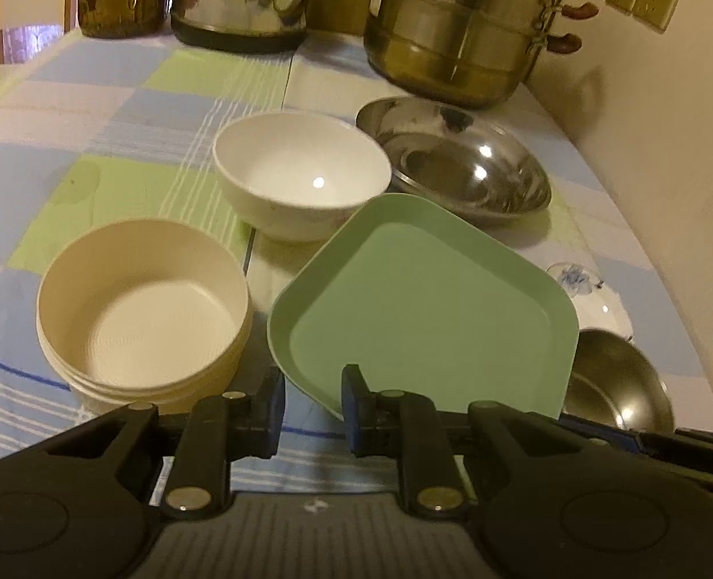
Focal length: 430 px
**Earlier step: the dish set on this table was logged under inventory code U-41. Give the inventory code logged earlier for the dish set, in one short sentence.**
The dish set was logged under inventory code U-41.

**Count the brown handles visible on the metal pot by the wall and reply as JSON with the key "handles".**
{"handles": 2}

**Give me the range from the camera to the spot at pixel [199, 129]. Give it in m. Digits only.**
0.398

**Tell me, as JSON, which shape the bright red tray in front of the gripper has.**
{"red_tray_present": false, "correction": "The tray in front of the gripper is green, not red."}

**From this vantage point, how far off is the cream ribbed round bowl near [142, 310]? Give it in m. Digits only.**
0.248

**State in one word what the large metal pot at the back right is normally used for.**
Cooking

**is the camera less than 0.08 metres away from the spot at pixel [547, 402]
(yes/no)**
no

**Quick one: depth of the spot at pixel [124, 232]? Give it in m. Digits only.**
0.232

